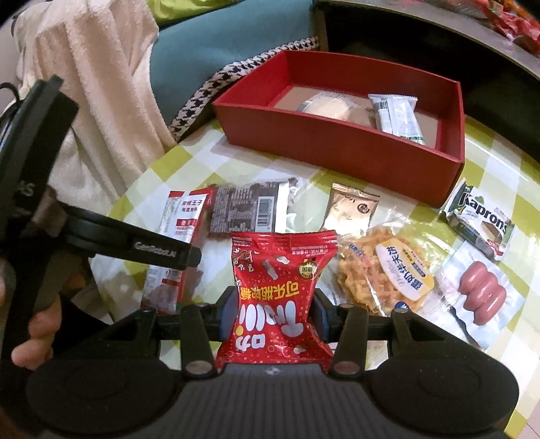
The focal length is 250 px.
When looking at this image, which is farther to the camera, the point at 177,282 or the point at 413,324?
the point at 177,282

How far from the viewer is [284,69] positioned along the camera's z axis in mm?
356

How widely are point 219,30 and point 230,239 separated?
30.9 centimetres

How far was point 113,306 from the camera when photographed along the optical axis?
10.10 inches

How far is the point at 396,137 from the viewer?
18.9 centimetres

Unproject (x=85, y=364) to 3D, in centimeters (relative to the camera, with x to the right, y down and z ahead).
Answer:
(-4.9, 3.4, 4.5)

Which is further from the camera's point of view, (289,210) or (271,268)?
(289,210)

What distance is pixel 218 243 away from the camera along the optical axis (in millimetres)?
265

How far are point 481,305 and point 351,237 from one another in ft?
0.47

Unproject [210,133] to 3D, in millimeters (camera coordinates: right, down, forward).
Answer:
(-94, -154, 355)

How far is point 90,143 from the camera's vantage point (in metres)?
0.27

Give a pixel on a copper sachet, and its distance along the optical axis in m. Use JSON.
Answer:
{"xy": [351, 209], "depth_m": 0.237}

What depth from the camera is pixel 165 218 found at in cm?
24.4

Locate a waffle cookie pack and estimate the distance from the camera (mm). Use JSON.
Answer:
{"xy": [385, 274], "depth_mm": 175}

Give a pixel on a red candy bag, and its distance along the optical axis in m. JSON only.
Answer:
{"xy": [280, 290], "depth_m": 0.137}

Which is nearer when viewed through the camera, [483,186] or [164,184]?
[483,186]

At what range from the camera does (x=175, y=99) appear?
0.29 m

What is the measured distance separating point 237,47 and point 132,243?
33.4cm

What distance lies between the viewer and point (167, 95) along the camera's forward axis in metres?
0.28

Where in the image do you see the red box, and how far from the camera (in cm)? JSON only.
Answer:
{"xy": [338, 149], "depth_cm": 24.1}

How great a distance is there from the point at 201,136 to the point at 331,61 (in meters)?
0.24
